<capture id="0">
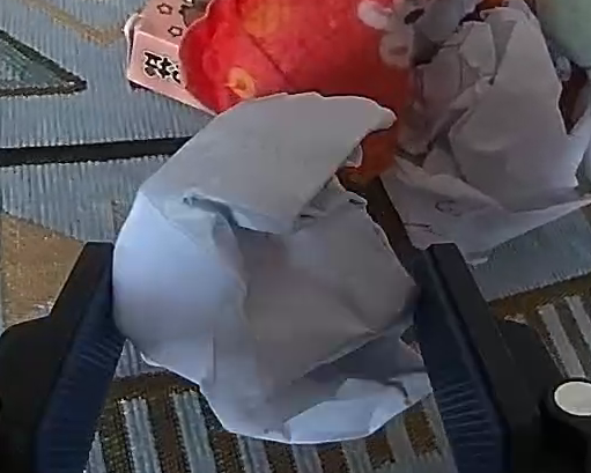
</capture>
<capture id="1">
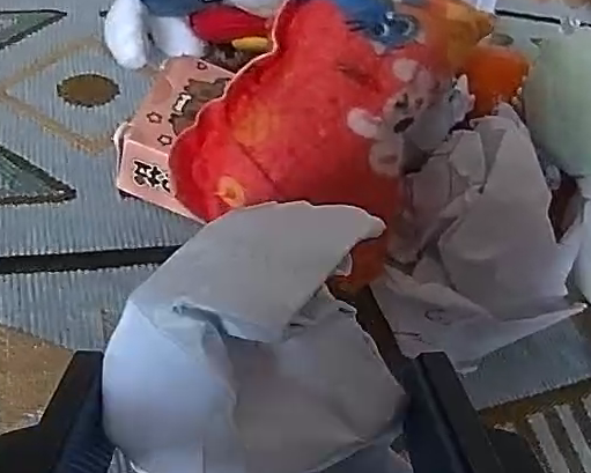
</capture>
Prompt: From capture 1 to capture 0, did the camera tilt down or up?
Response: down

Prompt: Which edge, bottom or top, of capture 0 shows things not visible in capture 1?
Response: bottom

